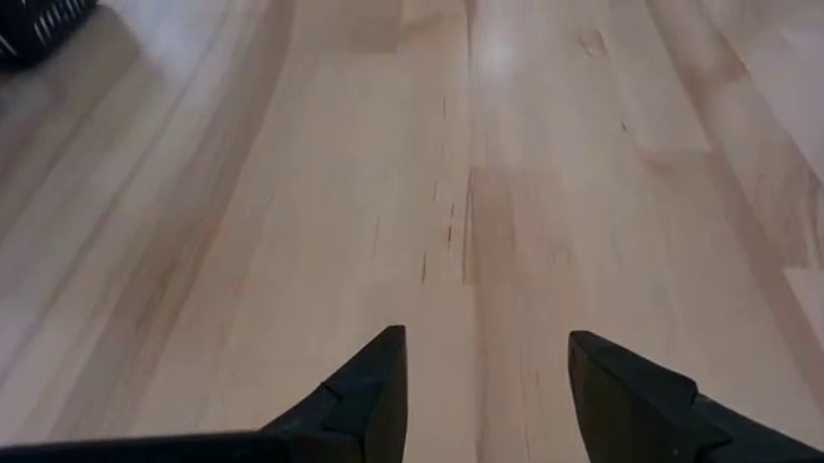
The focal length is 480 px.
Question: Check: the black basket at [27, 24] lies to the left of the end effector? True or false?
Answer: True

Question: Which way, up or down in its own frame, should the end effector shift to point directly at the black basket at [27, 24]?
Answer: Up

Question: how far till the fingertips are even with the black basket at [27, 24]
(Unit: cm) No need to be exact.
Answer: 19 centimetres

